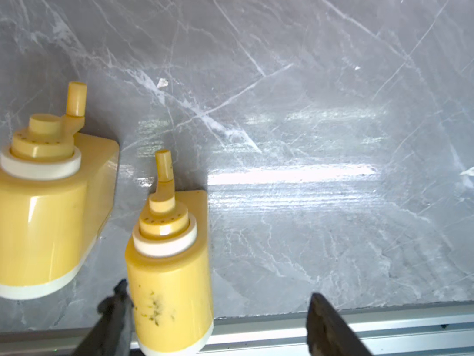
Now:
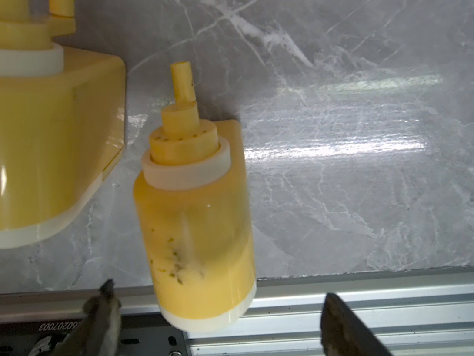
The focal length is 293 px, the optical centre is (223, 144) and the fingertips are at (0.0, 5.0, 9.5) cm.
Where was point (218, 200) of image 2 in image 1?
[187, 265]
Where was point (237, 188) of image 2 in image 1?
[200, 255]
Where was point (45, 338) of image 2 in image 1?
out of view
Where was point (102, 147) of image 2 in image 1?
[100, 214]
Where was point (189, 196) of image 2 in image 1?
[167, 261]
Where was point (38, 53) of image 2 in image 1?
[68, 162]
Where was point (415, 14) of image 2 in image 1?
[333, 122]
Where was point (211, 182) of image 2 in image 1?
[184, 250]
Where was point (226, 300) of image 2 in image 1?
[190, 337]
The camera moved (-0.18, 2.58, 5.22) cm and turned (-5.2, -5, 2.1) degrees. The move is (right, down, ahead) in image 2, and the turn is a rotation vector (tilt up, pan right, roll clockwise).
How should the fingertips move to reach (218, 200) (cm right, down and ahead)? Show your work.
Same point in image 1: (187, 265)
Lens distortion: small, but non-square pixels can throw off triangulation
Depth by eye: about 10.3 cm
Right of the camera: about -0.2 cm
Down from the camera: about 1.8 cm
From the fingertips = (right, down, depth) - fingertips = (-0.2, 1.8, 10.3) - (0.0, 5.0, 9.5) = (-0.2, -3.2, 0.8) cm
Between the fingers? no
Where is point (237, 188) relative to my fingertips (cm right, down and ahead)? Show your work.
Same point in image 1: (200, 255)
Lens distortion: small, but non-square pixels can throw off triangulation
Depth by eye: about 10.9 cm
Right of the camera = (x - centre x) * depth / focal length = (237 - 223) * 10.9 / 293 = 0.5 cm
Down from the camera = (y - centre y) * depth / focal length = (188 - 144) * 10.9 / 293 = 1.6 cm
From the fingertips = (right, down, depth) - fingertips = (0.5, 1.6, 10.9) - (0.0, 5.0, 9.5) = (0.5, -3.4, 1.4) cm
Between the fingers? no
